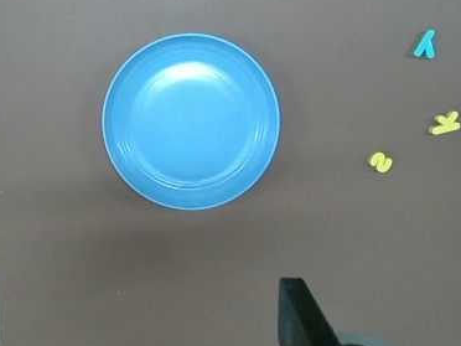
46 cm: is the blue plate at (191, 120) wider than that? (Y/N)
N
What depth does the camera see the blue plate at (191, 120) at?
approx. 55.1 cm
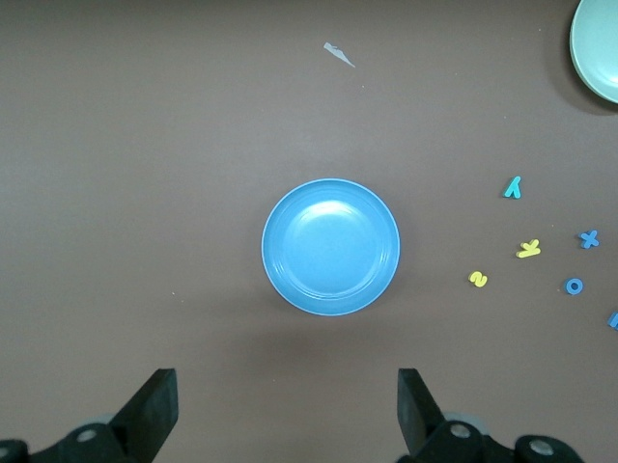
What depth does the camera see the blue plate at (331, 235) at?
approx. 55.0 cm
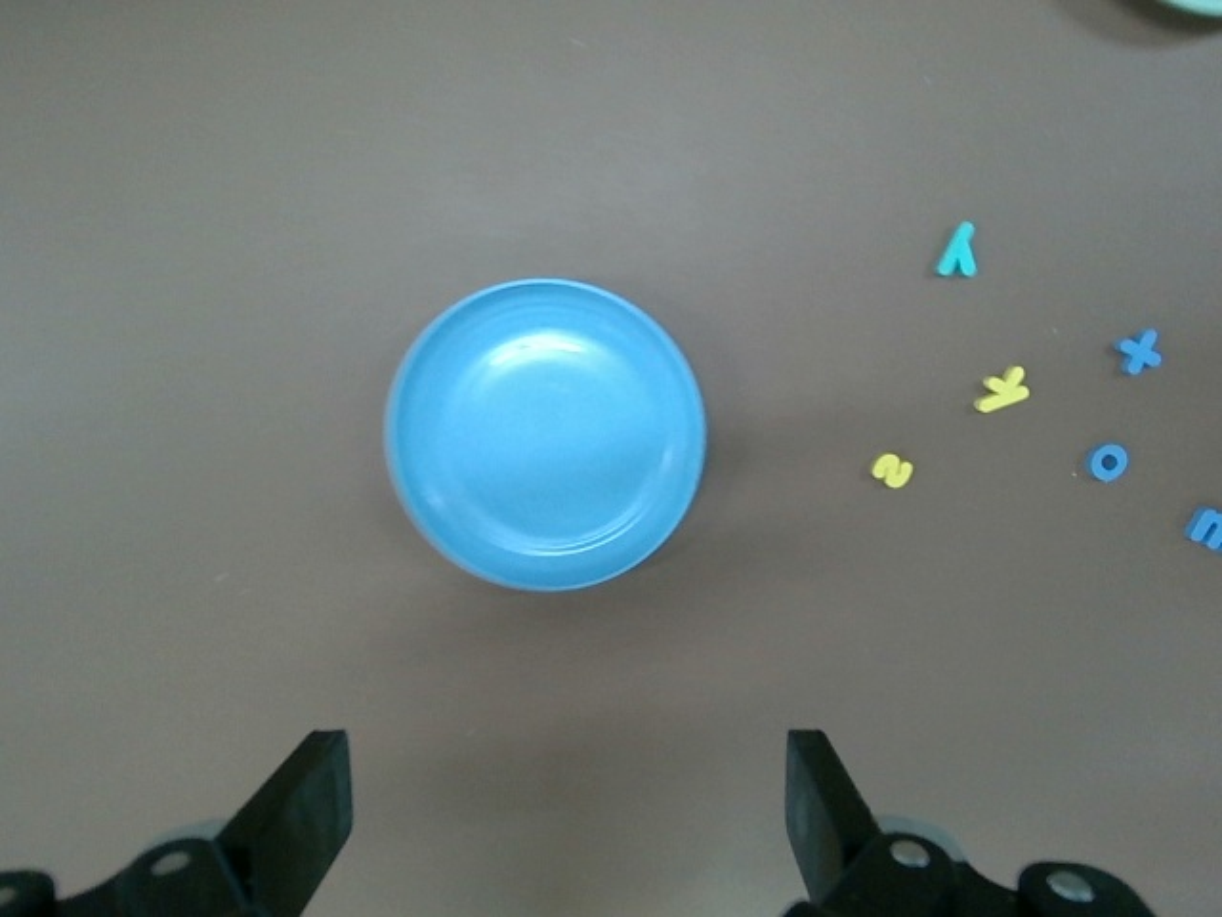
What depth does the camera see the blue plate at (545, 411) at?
approx. 47.7 cm
